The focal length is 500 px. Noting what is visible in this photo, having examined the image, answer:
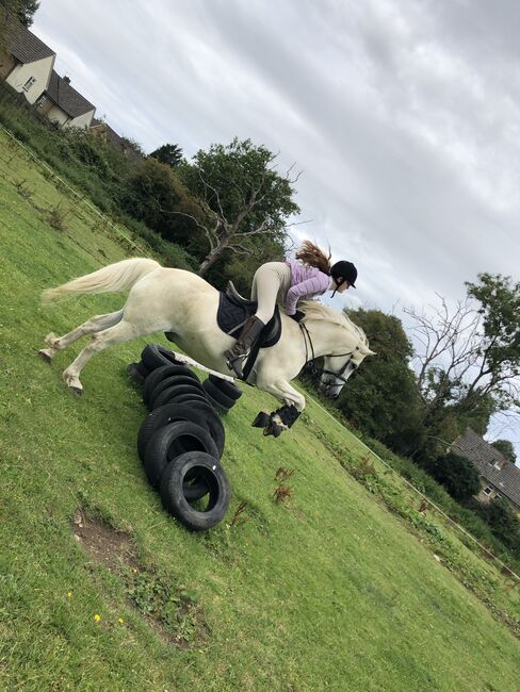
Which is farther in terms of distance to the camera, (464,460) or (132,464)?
(464,460)

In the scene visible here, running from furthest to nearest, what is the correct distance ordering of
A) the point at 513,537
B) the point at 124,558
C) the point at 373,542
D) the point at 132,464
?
1. the point at 513,537
2. the point at 373,542
3. the point at 132,464
4. the point at 124,558

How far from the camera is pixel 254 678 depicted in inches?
162

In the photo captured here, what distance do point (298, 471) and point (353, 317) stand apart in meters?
27.7

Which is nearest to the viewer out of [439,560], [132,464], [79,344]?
[132,464]

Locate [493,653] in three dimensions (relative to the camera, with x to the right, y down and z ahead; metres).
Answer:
(4.55, 5.98, 9.79)

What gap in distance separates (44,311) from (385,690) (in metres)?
7.16

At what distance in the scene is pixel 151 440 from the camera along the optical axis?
225 inches

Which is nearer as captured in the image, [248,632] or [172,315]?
[248,632]

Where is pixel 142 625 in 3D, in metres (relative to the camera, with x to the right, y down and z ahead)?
(-0.84, 2.00, 3.59)

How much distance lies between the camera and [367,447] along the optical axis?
83.7ft

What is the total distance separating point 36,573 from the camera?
10.6ft

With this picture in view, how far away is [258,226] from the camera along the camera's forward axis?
41312 mm

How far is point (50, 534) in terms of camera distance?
3.68 meters

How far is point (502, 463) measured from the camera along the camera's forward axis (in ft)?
187

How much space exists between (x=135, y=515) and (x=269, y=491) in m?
4.00

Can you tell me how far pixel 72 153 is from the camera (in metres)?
38.8

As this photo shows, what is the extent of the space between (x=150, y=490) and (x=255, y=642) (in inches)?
73.2

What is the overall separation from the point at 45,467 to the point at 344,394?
29024 millimetres

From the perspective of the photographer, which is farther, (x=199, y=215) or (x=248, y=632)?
(x=199, y=215)

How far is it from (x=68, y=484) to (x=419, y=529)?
14752 millimetres

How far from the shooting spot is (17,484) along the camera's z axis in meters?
3.89

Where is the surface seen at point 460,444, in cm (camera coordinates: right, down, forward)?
(2320, 1138, 5809)
